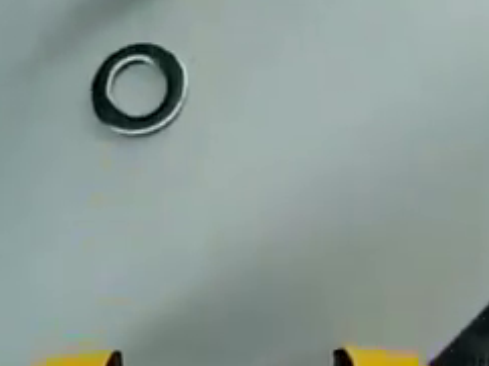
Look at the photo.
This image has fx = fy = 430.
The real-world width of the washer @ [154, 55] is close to 36 mm.
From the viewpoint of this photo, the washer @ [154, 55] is 155 mm away.
